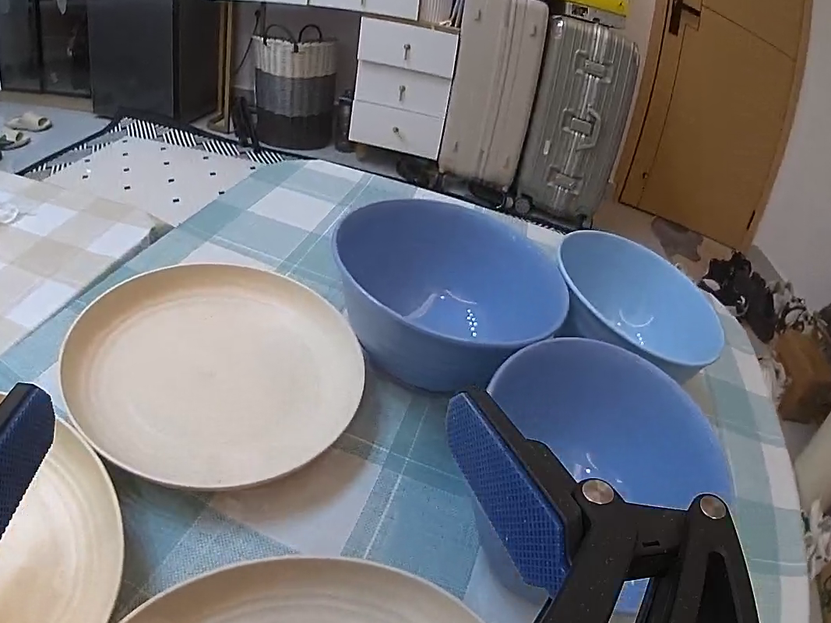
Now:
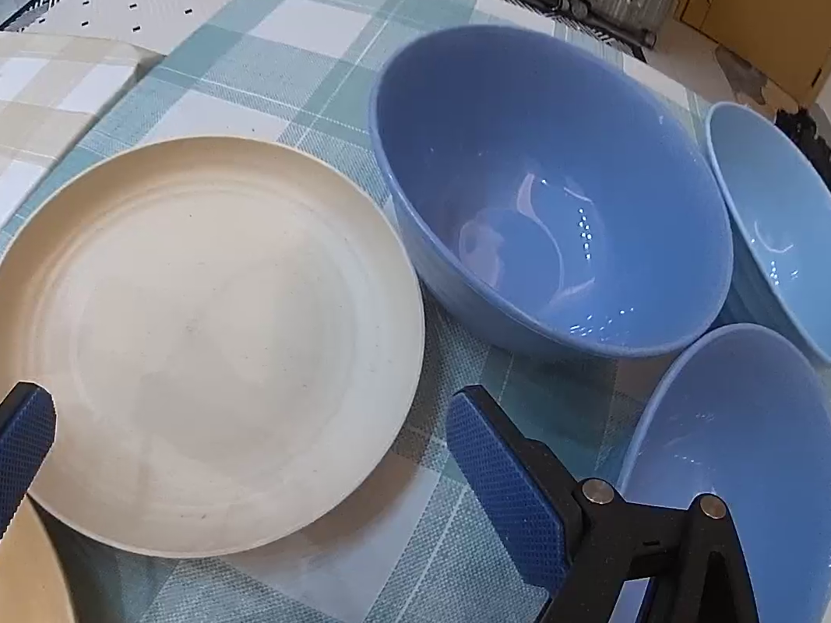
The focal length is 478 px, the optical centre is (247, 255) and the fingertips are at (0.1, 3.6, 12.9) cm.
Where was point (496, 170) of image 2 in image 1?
[417, 288]
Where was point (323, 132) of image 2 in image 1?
[299, 275]
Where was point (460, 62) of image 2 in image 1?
[395, 222]
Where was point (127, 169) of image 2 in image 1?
[167, 279]
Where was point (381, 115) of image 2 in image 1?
[340, 245]
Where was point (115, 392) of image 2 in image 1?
[137, 426]
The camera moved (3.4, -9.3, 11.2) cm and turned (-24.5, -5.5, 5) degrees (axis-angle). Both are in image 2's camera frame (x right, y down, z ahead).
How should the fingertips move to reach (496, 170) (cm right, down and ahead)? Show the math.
Match in image 1: (417, 288)
Lens distortion: too large to triangulate
Estimated depth ≈ 22.2 cm
Right of the camera ≈ 13.0 cm
Down from the camera ≈ -4.4 cm
Offset = (right, down, depth) − fingertips = (13.0, -4.4, 22.2) − (0.1, 3.6, 12.9) = (12.9, -8.0, 9.3) cm
Between the fingers? no
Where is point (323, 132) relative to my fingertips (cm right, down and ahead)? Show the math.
Match in image 1: (299, 275)
Lens distortion: small
With the camera's turn undone = (299, 275) rotated by (24.5, 5.5, -5) degrees = (345, 52)
Shift in y = 52 − 132 = -80 px
Pixels from centre = 52 − 255 = -203 px
Depth = (focal length × move down − pixels from centre × move ahead) / shift = (478 × (-9.3) − (-203) × 11.2) / (-80) = (-4445.4 − (-2273.6)) / (-80) = -2171.8 / (-80) = 27.1 cm
Right of the camera ≈ 4.5 cm
Down from the camera ≈ -7.2 cm
Offset = (right, down, depth) − fingertips = (4.5, -7.2, 27.1) − (0.1, 3.6, 12.9) = (4.4, -10.8, 14.2) cm
Between the fingers? no
